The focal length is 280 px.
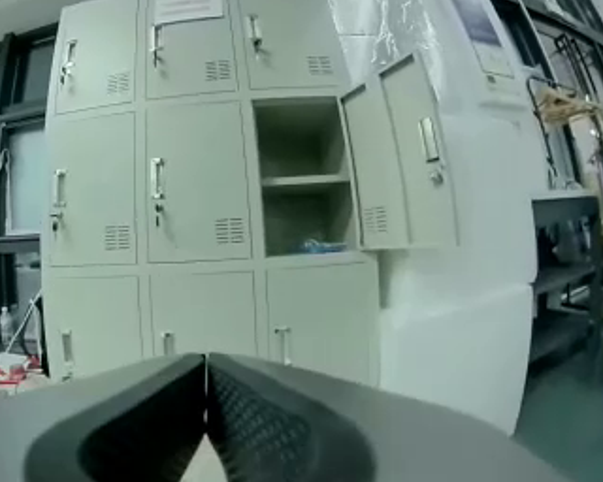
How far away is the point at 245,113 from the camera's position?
690 millimetres

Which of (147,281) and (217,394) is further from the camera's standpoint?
(147,281)

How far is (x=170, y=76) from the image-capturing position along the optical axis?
2.097ft

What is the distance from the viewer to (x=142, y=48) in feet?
2.024

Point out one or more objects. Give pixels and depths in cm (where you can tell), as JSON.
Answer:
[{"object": "packet", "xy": [319, 243]}, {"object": "locker bank", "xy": [187, 208], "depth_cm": 65.1}]

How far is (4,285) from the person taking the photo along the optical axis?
109.5cm

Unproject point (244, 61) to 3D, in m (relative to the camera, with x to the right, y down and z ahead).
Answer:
(-0.133, -0.498, 0.691)

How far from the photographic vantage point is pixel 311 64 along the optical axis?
0.739 meters

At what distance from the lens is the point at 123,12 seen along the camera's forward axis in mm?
598

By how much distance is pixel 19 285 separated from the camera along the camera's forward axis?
119.5 centimetres

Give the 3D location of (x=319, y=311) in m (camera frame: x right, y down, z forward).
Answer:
(0.048, 0.176, 0.730)

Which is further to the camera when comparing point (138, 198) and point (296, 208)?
point (296, 208)

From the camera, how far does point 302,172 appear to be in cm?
114.5

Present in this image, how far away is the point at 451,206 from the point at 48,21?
2379 mm

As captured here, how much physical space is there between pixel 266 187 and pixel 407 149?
0.363m

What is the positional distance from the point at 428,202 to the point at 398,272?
220 mm

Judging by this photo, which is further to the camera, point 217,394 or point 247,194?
point 247,194

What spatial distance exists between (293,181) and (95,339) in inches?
26.81
